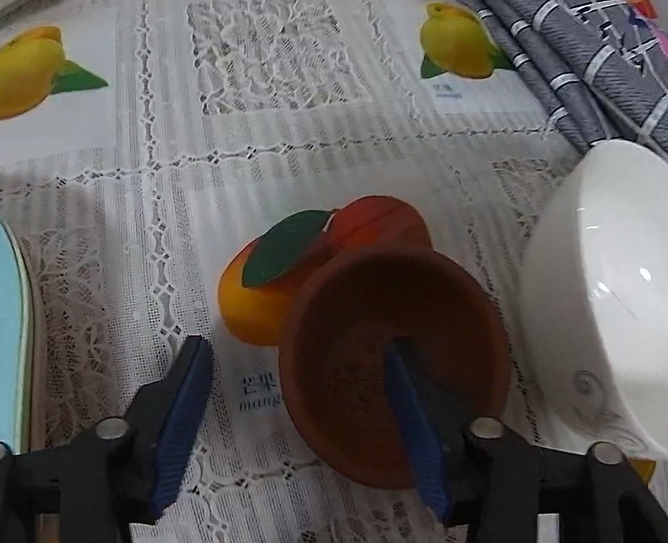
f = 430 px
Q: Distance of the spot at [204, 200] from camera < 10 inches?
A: Yes
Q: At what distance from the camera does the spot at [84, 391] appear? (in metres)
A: ~0.118 metres
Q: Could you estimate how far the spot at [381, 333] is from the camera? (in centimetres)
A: ~13.7 centimetres
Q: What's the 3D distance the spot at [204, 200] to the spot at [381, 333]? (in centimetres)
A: ~8.0 centimetres
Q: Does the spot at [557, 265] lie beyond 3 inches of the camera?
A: Yes
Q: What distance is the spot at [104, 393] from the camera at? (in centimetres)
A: ~12.0 centimetres
